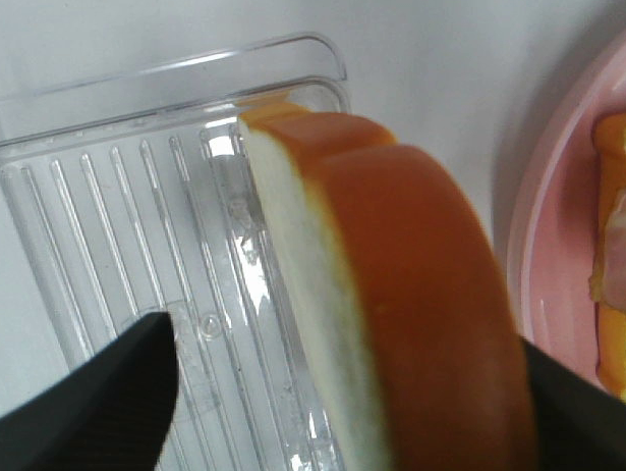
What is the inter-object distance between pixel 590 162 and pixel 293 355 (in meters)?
0.136

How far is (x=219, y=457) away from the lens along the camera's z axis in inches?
8.71

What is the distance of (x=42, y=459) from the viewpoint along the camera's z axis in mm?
65

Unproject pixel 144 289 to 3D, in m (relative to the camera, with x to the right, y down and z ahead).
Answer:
(-0.067, 0.021, 0.200)

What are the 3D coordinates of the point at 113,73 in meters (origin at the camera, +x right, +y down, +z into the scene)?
(-0.071, -0.058, 0.178)

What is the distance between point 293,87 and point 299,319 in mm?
87

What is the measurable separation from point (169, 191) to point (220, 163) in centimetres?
2.2

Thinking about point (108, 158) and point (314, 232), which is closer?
point (314, 232)

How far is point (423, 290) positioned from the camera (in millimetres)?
65

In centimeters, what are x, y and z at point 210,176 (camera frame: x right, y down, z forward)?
(-3.9, -2.2, 18.9)

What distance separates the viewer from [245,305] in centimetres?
20.3

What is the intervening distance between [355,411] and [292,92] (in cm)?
12.6

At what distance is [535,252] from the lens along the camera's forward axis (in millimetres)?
187

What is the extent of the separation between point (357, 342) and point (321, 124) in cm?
4.4

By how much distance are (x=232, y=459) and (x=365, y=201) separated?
18.8 cm

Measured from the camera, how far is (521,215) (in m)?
0.181

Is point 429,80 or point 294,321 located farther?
point 294,321

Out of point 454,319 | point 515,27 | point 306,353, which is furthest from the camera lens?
point 306,353

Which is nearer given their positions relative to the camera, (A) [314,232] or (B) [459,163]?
(A) [314,232]

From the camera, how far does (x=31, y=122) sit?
18.1cm

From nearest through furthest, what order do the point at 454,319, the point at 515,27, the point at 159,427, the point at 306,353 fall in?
the point at 454,319 → the point at 159,427 → the point at 515,27 → the point at 306,353

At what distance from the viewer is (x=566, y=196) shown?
0.189 m

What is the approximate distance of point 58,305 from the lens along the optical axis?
0.656 feet
